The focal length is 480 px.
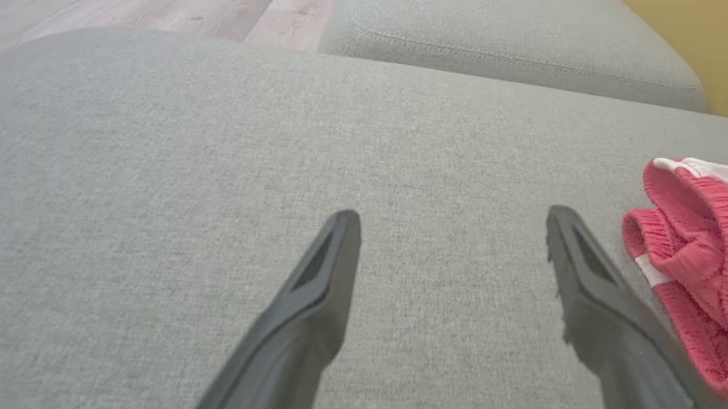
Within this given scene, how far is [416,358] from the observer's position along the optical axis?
0.195m

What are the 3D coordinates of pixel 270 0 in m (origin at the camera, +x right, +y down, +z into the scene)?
(-0.292, -0.652, 1.549)

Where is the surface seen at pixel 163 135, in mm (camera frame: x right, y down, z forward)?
(-115, -41, 298)

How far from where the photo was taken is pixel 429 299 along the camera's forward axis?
0.215m

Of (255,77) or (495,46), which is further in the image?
(495,46)

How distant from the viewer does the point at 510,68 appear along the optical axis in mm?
588

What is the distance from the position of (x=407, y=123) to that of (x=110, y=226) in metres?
0.184

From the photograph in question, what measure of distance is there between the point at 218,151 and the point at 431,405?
0.609 feet

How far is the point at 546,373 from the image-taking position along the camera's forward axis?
0.191 metres

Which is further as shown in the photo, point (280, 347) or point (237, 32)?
point (237, 32)

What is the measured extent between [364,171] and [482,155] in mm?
81

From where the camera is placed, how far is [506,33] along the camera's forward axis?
1.952 feet

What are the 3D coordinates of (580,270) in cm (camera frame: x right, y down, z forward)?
(3.8, 1.2, 7.9)

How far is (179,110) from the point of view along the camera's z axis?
321 millimetres

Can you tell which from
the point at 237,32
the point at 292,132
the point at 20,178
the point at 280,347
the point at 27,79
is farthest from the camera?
the point at 237,32

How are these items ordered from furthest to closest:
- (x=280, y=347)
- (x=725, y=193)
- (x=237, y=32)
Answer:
(x=237, y=32) → (x=725, y=193) → (x=280, y=347)

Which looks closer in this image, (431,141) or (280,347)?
(280,347)

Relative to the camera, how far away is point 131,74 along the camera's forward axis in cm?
36.0

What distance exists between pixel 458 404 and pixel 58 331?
0.503ft

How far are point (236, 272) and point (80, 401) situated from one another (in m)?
0.069

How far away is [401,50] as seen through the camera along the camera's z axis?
0.582 metres

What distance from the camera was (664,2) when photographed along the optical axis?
78.6 cm

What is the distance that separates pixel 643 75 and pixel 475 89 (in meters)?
0.351
